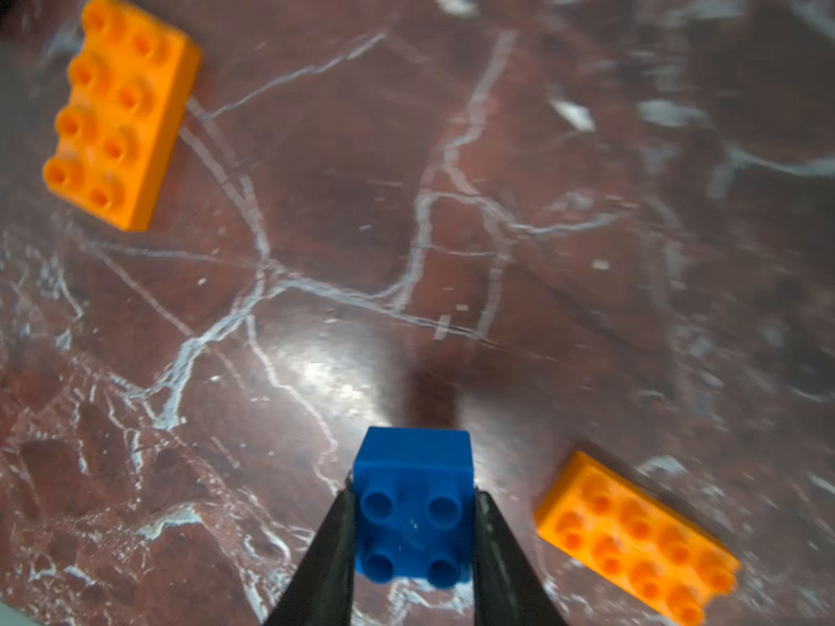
Wrist-cam up/down from the tool axis toward the orange brick at pixel x=133, y=72: up
Wrist-cam up/down from the tool axis toward the blue lego brick at pixel x=415, y=477: up
TCP lateral offset to the orange brick at pixel x=133, y=72: 0.093 m left
